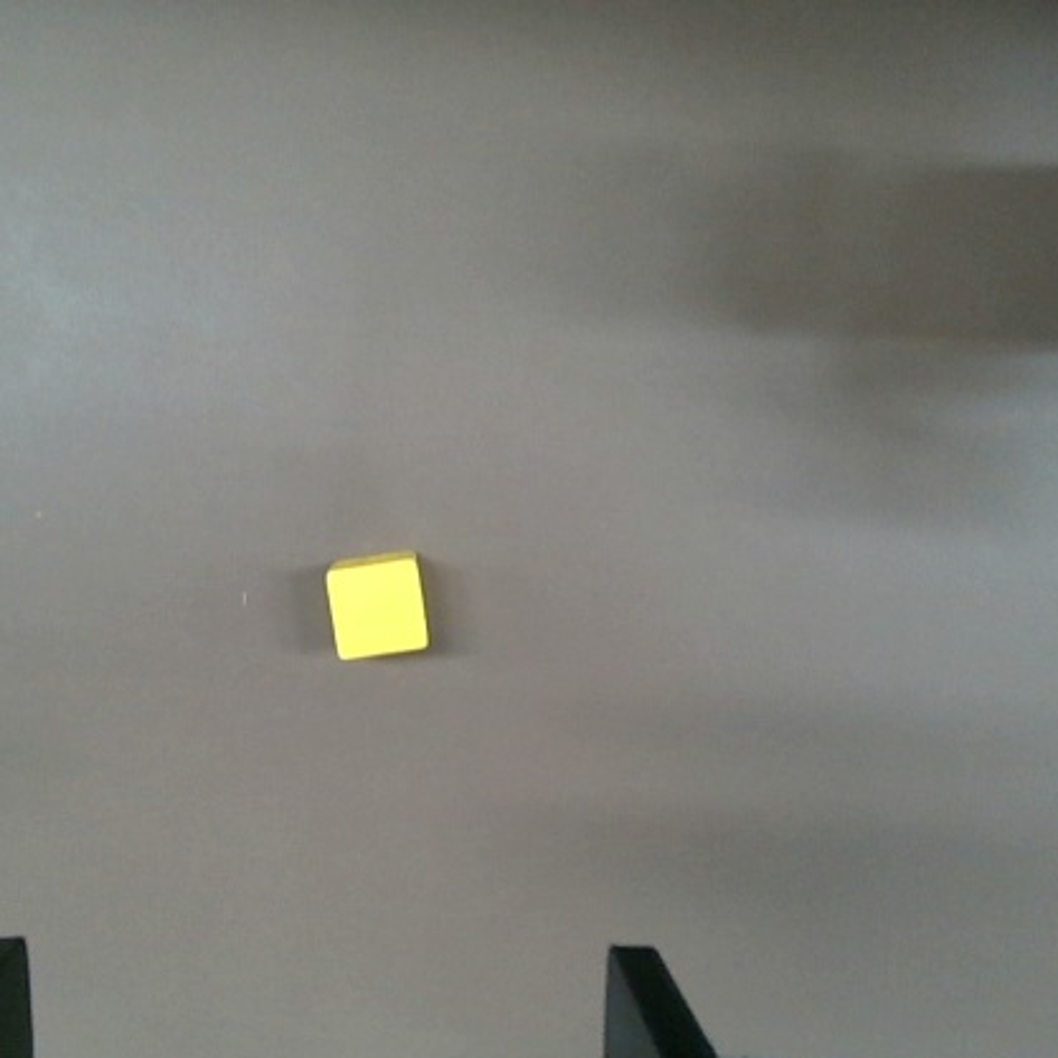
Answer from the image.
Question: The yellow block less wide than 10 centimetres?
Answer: yes

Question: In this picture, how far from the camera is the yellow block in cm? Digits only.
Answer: 52.5

